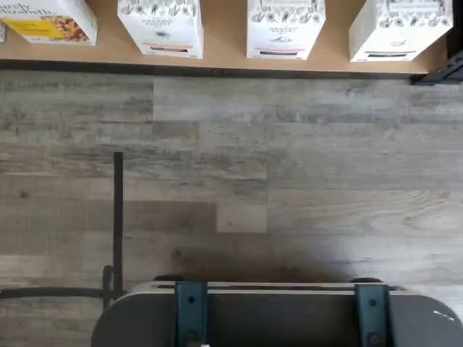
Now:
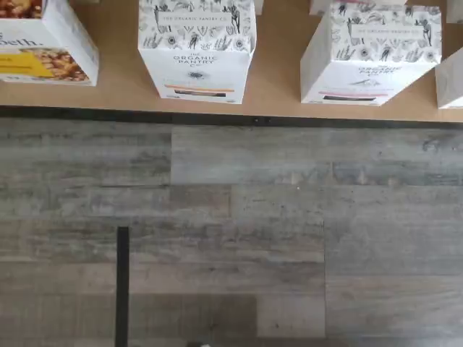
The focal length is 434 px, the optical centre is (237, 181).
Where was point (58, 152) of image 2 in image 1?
[70, 97]
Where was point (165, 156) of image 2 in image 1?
[148, 100]
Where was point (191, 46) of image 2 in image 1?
[152, 13]
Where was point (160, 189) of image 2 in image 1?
[145, 125]
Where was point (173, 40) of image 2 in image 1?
[140, 9]
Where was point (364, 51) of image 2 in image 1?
[270, 16]
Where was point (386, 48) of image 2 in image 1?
[286, 13]
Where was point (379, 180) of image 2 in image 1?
[311, 119]
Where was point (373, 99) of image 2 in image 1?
[296, 53]
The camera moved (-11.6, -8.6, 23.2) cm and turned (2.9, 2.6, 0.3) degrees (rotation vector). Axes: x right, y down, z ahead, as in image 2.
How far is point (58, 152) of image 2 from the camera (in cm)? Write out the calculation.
In image 1: (70, 97)
Lens distortion: small
Corrected for the turn = (70, 97) rotated by (-2.9, -2.6, -0.3) degrees = (48, 119)
Shift in y = 119 − 152 = -33 px
Pixels from centre = 119 − 181 = -62 px
Depth = (focal length × move down − pixels from centre × move ahead) / shift = (434 × (-8.6) − (-62) × 23.2) / (-33) = (-3732.4 − (-1438.4)) / (-33) = -2294 / (-33) = 69.5 cm
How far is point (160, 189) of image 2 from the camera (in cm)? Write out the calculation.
In image 1: (145, 125)
Lens distortion: small
Corrected for the turn = (145, 125) rotated by (-2.9, -2.6, -0.3) degrees = (125, 147)
Shift in y = 147 − 189 = -42 px
Pixels from centre = 147 − 181 = -34 px
Depth = (focal length × move down − pixels from centre × move ahead) / shift = (434 × (-8.6) − (-34) × 23.2) / (-42) = (-3732.4 − (-788.8)) / (-42) = -2943.6 / (-42) = 70.1 cm
